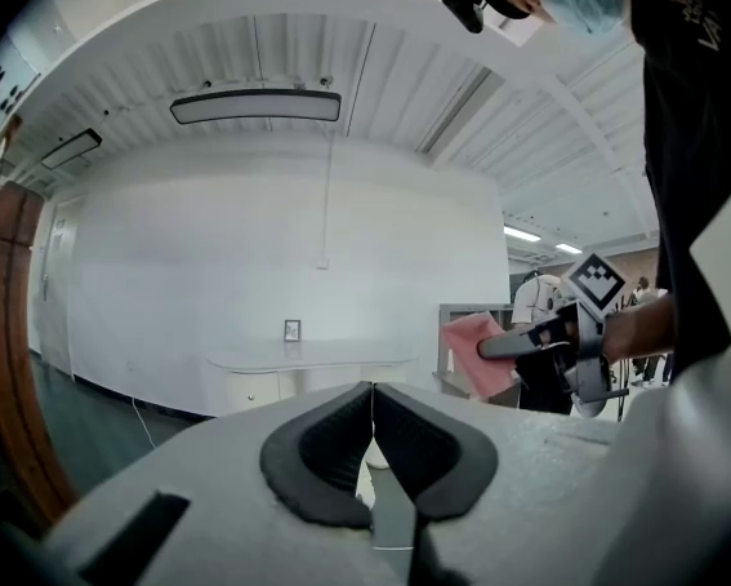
Question: Does the gap between the lens and the cloth located at (x=466, y=353) exceed 50 cm?
Answer: No

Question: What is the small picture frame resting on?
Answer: It is resting on the white table or desk against the wall.

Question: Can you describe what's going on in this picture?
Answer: A wide-angle view past black gripper fingers shows a white room with a table by the wall, while a person in dark clothes and a face mask on the right has a gripping device holding a pink cloth.

Question: Tell me which of the surface at (x=375, y=279) and the surface at (x=531, y=350) is more distant from the lens.
Answer: surface at (x=375, y=279)

Question: how far away is the surface at (x=478, y=180) from the camera in this shot
Report lengths in centimeters. Leave out the unit.
Answer: 190

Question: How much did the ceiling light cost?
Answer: I can't tell the light's price from the photo.

Question: Which one is more distant from the lens: the surface at (x=473, y=180) or the surface at (x=533, y=251)?
Answer: surface at (x=533, y=251)

